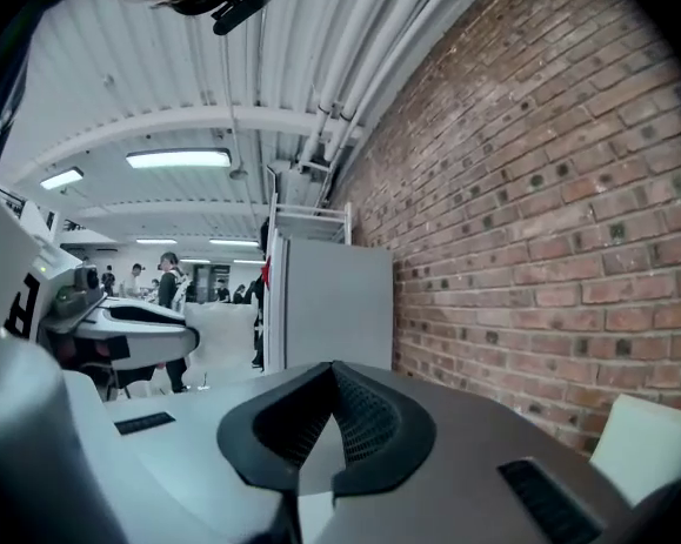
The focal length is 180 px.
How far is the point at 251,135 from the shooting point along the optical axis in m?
1.455

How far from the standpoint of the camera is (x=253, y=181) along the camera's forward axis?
2.217 meters

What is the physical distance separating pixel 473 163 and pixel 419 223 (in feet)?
1.096

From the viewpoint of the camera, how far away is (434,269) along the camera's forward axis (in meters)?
0.667

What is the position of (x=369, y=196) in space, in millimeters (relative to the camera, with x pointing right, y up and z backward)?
(211, 539, -1208)

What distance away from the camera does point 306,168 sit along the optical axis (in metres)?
1.696

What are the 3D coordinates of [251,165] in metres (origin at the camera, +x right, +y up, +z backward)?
(-1.115, 1.343, -1.890)

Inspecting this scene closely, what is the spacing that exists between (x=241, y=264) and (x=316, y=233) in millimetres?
3103

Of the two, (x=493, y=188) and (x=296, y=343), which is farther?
(x=296, y=343)

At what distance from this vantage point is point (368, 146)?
1232mm

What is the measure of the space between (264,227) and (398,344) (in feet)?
3.750

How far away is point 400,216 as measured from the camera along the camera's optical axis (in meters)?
0.883

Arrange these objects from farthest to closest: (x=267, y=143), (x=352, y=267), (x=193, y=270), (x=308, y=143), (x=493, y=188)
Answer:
(x=193, y=270) → (x=267, y=143) → (x=308, y=143) → (x=352, y=267) → (x=493, y=188)

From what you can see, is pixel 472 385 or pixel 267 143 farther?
pixel 267 143

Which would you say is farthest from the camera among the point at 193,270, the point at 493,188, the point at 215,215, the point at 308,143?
the point at 193,270

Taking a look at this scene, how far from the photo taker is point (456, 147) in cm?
52.9

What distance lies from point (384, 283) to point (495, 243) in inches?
18.87

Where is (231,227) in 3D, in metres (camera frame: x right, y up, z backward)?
(-2.329, 0.956, -3.379)

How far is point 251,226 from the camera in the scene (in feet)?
11.123

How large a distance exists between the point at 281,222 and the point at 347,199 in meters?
0.682

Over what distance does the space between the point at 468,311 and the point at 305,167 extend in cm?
186.9

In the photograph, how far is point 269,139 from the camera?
1550 mm

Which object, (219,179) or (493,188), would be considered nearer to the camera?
(493,188)
